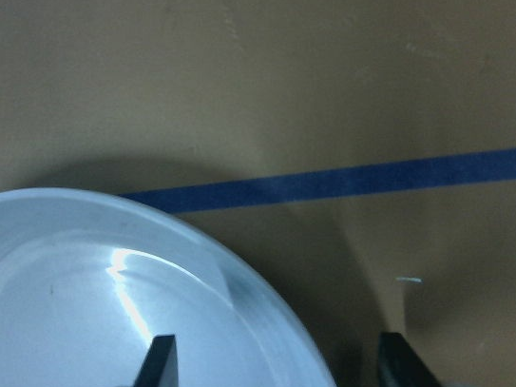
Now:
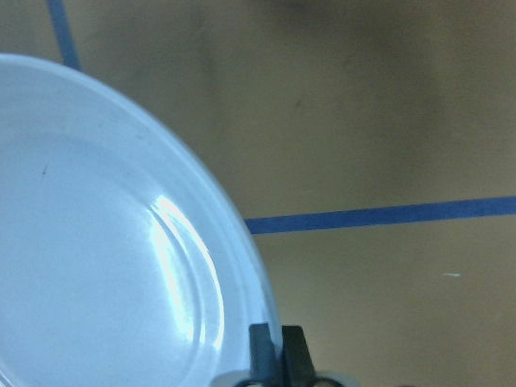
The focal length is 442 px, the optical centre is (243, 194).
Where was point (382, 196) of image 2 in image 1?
[299, 155]
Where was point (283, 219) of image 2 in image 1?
[157, 194]
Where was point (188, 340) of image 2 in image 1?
out of view
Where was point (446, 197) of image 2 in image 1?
[397, 154]
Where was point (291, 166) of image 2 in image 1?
[162, 111]
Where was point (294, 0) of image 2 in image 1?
out of view
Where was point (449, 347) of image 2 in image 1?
out of view
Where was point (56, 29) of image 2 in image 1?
out of view
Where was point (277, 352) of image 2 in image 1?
on the gripper
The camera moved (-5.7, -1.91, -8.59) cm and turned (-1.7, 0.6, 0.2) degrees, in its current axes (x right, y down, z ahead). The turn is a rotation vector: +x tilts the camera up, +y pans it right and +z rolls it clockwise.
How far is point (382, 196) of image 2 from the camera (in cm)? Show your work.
In image 1: (299, 155)
Lens distortion: small
Without the rotation = (299, 155) rotated by (1.7, -0.6, -0.2) degrees = (294, 142)
Parallax in x = 294 - 382 = -88 px
Pixels from centre = 294 - 243 = 51 px
Depth = (focal length * move right - pixels from centre * move ahead) / parallax = (442 * (-5.7) - 51 * (-8.59)) / (-88) = (-2519.4 - (-438.09)) / (-88) = -2081.31 / (-88) = 23.7 cm
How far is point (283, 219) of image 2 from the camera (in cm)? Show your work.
In image 1: (157, 194)
Lens distortion: small
Without the rotation = (157, 194) rotated by (1.7, -0.6, -0.2) degrees = (152, 181)
Parallax in x = 152 - 283 = -131 px
Pixels from centre = 152 - 243 = -91 px
Depth = (focal length * move right - pixels from centre * move ahead) / parallax = (442 * (-5.7) - (-91) * (-8.59)) / (-131) = (-2519.4 - 781.69) / (-131) = -3301.09 / (-131) = 25.2 cm
